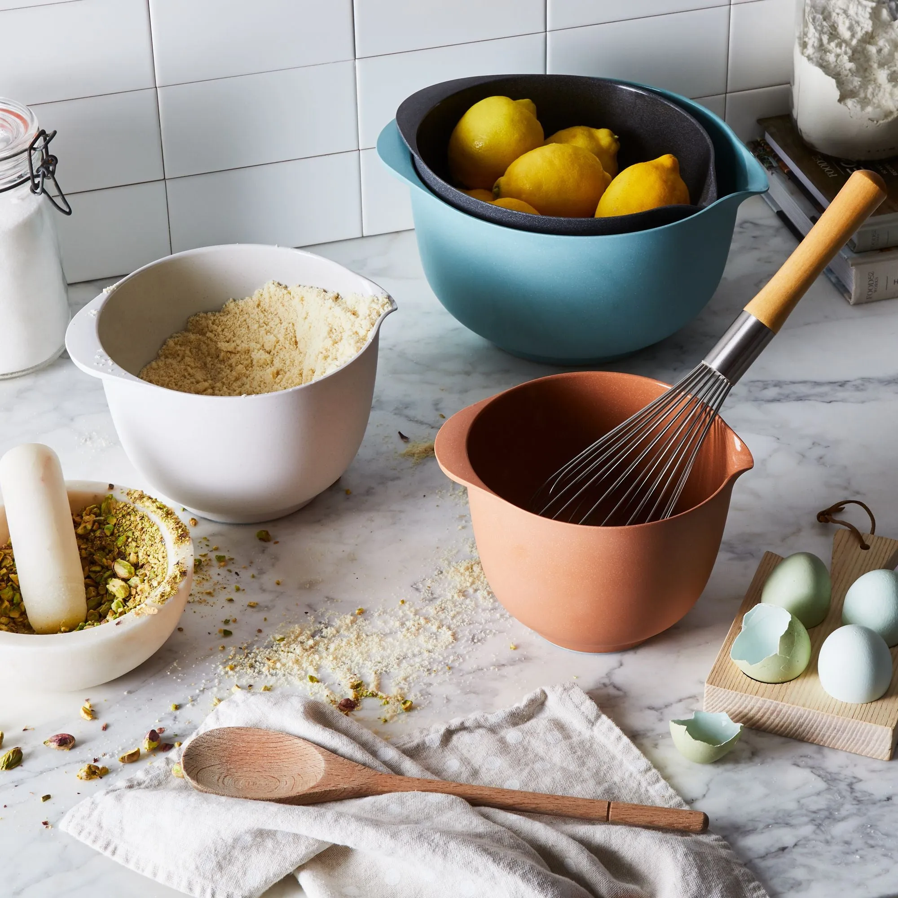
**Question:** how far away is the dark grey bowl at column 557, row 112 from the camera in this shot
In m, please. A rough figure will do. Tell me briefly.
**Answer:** Somewhere near 1.40 m.

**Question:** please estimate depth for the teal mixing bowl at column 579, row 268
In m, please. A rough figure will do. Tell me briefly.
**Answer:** Approximately 1.24 m.

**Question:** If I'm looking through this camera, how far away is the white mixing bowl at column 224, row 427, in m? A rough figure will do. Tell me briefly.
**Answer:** 1.11 m, roughly.

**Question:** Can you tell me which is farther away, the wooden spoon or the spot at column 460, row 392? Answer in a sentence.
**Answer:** The spot at column 460, row 392 is more distant.

